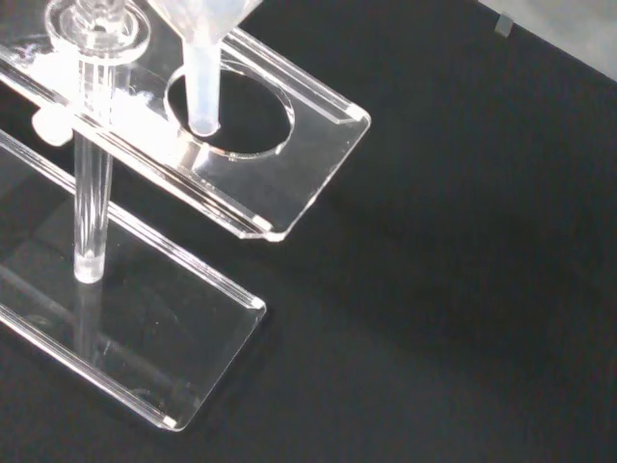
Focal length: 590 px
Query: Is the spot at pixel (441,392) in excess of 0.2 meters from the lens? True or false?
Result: true
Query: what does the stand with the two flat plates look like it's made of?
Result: It looks like it's made of clear plastic, probably acrylic.
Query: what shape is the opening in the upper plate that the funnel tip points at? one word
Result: Round
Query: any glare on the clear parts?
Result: Yes, bright glare near the upper left
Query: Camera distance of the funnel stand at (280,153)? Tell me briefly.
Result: 0.204 meters, roughly.
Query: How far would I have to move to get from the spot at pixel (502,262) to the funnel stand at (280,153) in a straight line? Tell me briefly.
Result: About 0.318 meters apart.
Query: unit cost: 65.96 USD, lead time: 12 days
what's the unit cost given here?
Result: The unit cost is 65.96 USD.
